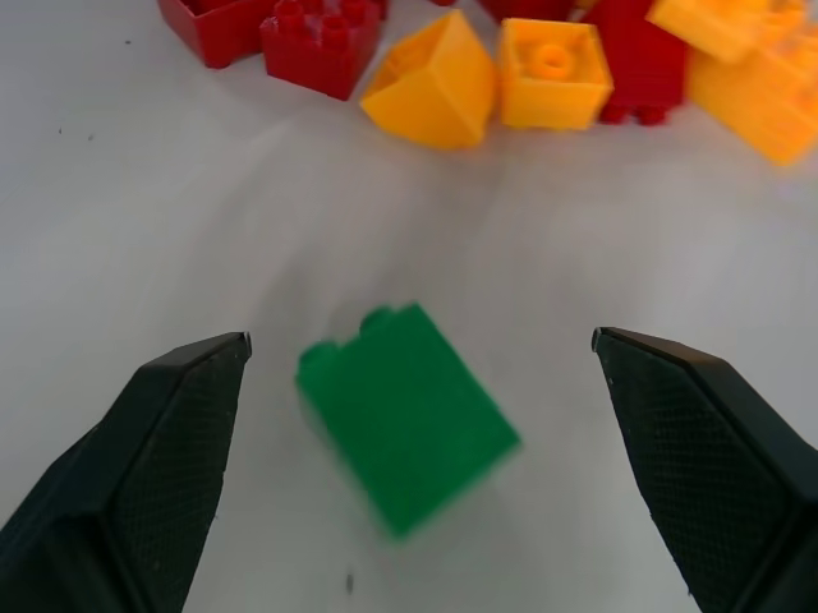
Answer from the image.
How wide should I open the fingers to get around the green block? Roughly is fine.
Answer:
~3 cm.
